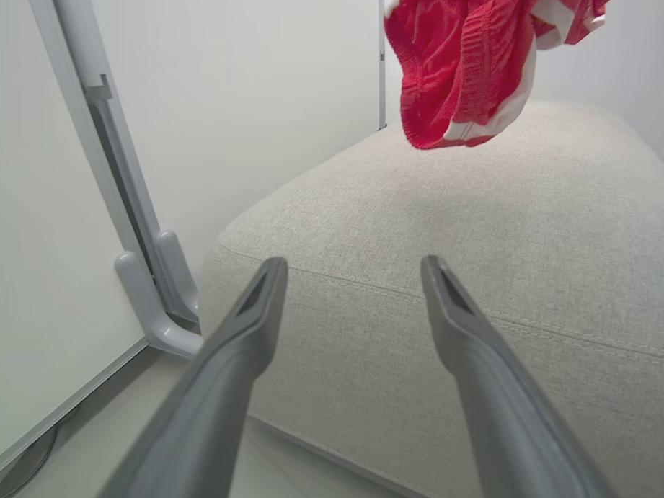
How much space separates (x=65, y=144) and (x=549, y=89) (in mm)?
1246

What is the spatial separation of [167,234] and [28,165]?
0.230 meters

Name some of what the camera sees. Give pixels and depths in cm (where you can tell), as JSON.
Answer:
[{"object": "held garment", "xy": [450, 65]}, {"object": "seat", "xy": [551, 246], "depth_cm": 28.2}]

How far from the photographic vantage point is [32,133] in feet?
1.504

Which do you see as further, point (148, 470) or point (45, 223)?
point (45, 223)

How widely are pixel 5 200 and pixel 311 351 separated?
42.5 centimetres

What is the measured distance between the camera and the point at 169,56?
1.966 ft

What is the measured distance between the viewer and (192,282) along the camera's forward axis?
2.375 feet

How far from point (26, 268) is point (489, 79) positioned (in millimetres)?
583

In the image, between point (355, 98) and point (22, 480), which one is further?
point (355, 98)

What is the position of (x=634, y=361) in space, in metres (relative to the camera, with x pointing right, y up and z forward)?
(0.199, -0.075, 0.212)

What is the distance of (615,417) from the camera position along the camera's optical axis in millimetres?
214

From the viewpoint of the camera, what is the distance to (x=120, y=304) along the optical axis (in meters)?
0.611

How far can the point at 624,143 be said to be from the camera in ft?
1.590

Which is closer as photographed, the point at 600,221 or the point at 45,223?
the point at 600,221

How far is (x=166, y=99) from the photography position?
61.2cm

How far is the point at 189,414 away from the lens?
0.067 metres

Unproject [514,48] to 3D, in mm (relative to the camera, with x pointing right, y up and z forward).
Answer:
(126, 140, 228)
